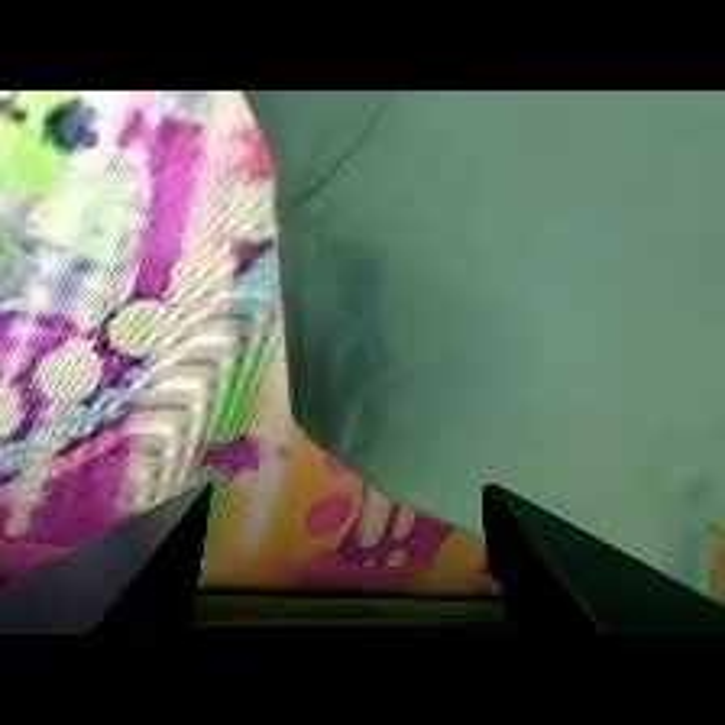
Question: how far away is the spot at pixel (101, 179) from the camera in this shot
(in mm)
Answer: Estimated at 179 mm.

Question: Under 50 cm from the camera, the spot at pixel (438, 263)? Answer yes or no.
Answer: Yes

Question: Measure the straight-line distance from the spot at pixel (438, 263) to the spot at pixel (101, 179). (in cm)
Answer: I get 10.5 cm.

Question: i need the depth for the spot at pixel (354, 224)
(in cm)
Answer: It's roughly 22.0 cm from the lens.

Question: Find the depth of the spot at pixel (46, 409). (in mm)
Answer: It's about 200 mm away.

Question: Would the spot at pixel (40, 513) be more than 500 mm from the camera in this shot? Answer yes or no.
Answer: No

